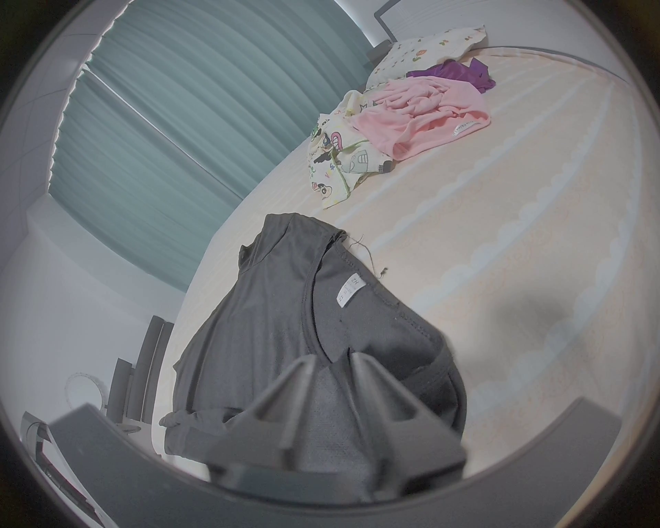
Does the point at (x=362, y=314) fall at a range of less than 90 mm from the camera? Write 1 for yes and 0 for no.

0

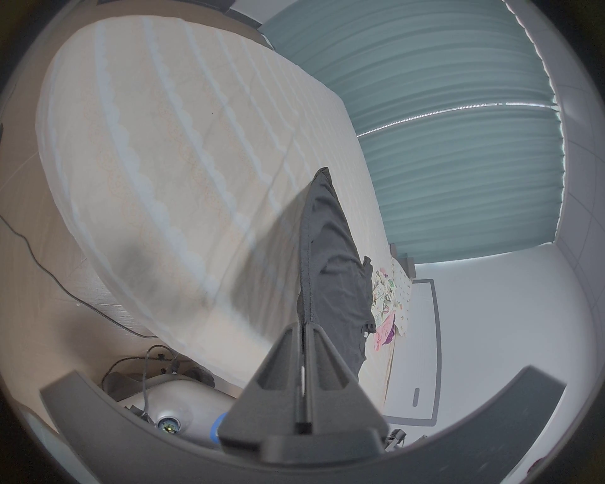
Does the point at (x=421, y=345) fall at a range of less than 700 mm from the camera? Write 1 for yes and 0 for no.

0

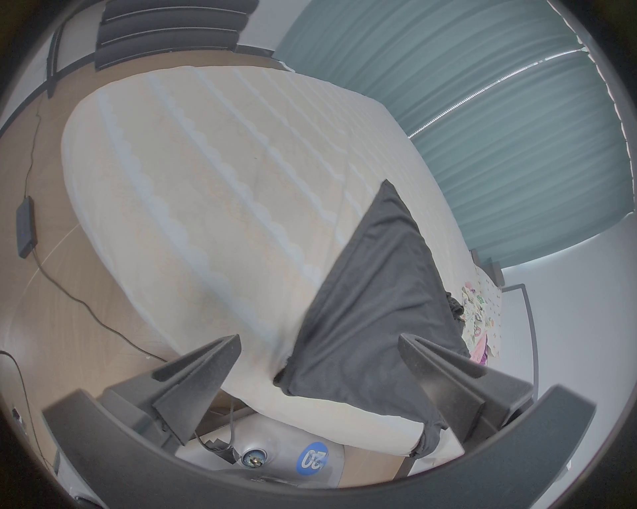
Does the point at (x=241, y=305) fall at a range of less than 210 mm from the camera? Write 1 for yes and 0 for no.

1

